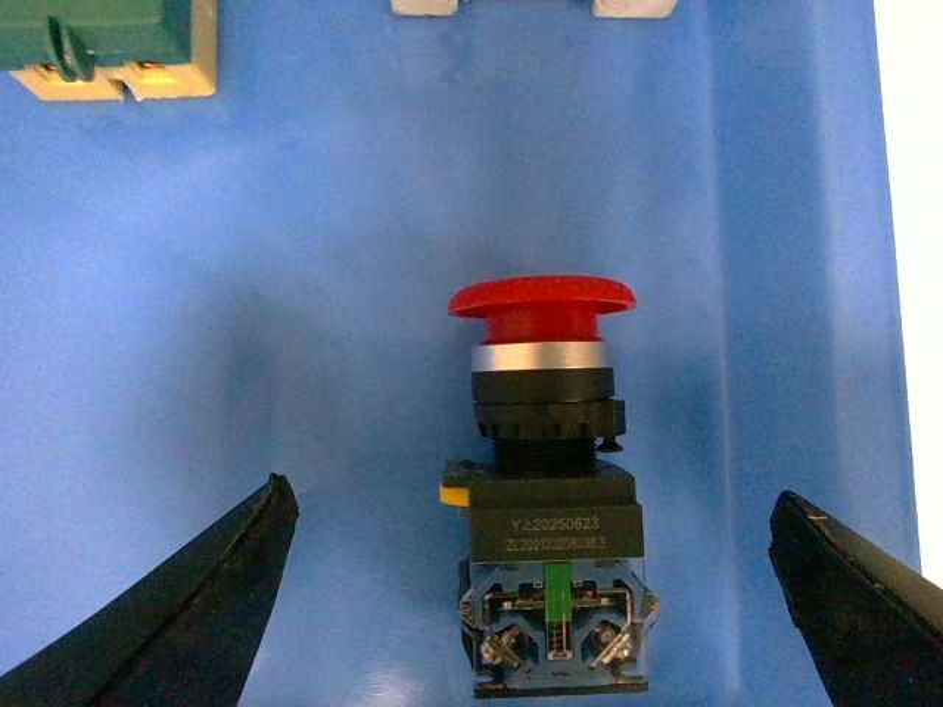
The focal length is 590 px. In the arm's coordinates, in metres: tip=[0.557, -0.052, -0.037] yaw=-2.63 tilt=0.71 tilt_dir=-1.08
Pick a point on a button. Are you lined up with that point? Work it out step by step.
Button: pixel (542, 486)
Spot straight below the gripper: (518, 485)
Gap right in the image ~ 0.004 m
Gap up in the image ~ 0.000 m
Image right, in the arm's axes = (cos(yaw), sin(yaw)) = (cos(-2.63), sin(-2.63)) = (-0.872, -0.490)
Image up, in the arm's axes = (-sin(yaw), cos(yaw)) = (0.490, -0.872)
Move = gap right * image right + gap up * image up = 0.004 * (-0.872, -0.490) + 0.000 * (0.490, -0.872) = (-0.003, -0.002) m
New position = tip + move = (0.557, -0.052) + (-0.003, -0.002) = (0.554, -0.054) m
Distance to move = sqrt((-0.003)**2 + (-0.002)**2) = 0.004 m
Lined up (within 0.02 m)? 0.004 < 0.02, so yes
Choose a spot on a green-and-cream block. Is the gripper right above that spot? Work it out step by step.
Green-and-cream block: pixel (103, 44)
Spot straight below the gripper: (518, 485)
Gap right in the image ~ -0.088 m
Gap up in the image ~ 0.090 m
Image right, in the arm's axes = (cos(yaw), sin(yaw)) = (cos(-2.63), sin(-2.63)) = (-0.872, -0.490)
Image up, in the arm's axes = (-sin(yaw), cos(yaw)) = (0.490, -0.872)
Move = gap right * image right + gap up * image up = -0.088 * (-0.872, -0.490) + 0.090 * (0.490, -0.872) = (0.121, -0.035) m
New position = tip + move = (0.557, -0.052) + (0.121, -0.035) = (0.678, -0.087) m
Distance to move = sqrt(0.121**2 + (-0.035)**2) = 0.126 m
Lined up (within 0.02 m)? 0.126 >= 0.02, so no
